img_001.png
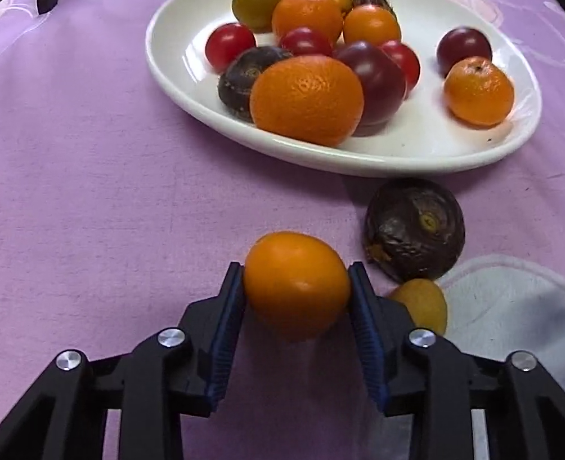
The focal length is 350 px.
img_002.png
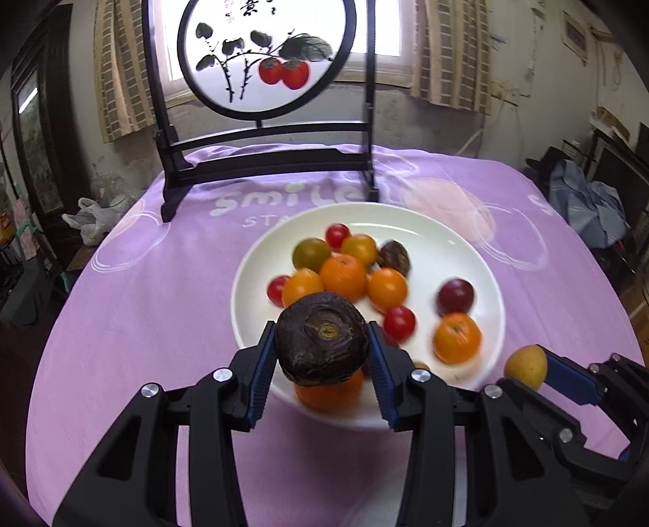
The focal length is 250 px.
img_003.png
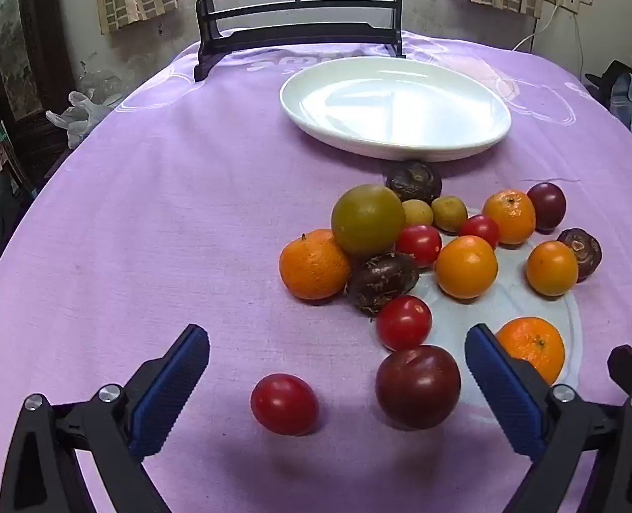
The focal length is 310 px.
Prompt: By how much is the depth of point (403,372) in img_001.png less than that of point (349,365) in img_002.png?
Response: 1.1 inches

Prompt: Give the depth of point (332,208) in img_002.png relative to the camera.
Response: 11.8 inches

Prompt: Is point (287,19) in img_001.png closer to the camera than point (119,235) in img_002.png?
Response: Yes

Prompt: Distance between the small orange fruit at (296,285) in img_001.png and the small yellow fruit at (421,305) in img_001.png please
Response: 1.8 inches

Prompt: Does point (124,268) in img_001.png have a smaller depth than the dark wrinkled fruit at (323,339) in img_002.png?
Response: No

